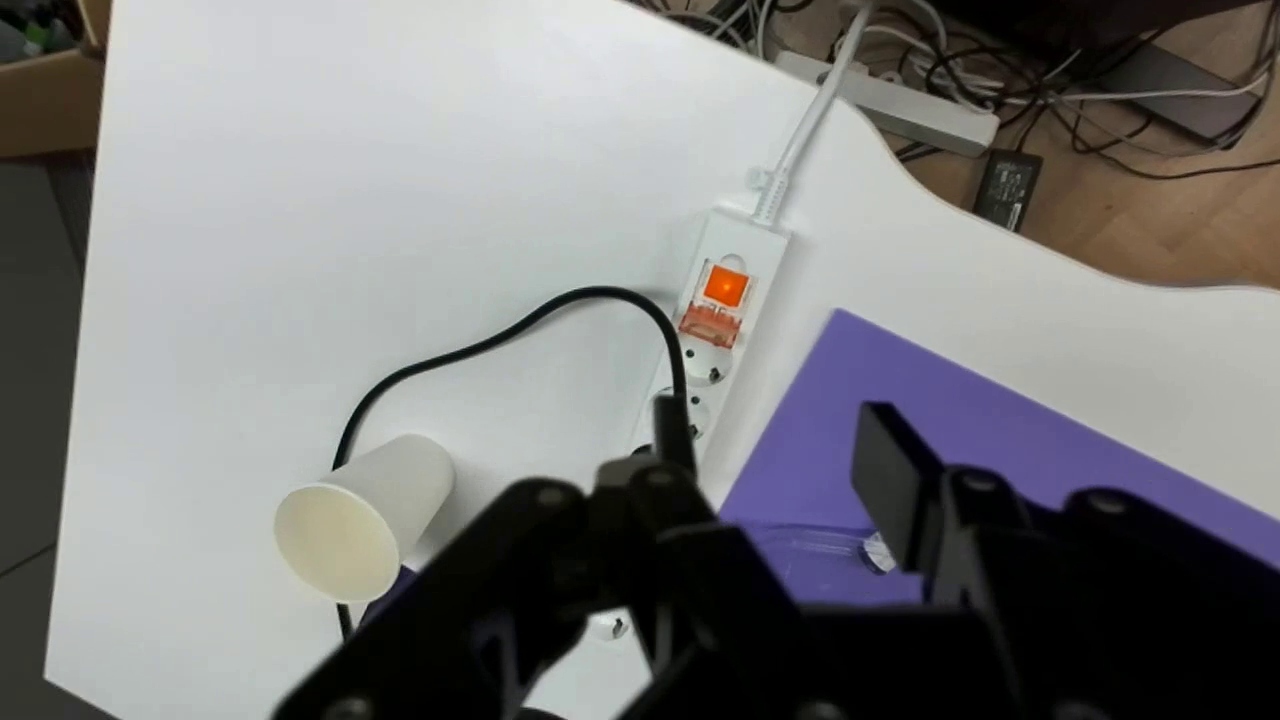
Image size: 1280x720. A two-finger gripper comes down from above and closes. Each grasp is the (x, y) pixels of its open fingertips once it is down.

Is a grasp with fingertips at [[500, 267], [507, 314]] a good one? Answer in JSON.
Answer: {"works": false, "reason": "misses"}

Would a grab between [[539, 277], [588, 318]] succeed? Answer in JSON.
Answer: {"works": true}

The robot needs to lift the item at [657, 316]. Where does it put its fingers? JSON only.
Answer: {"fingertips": [[575, 265], [581, 314]]}

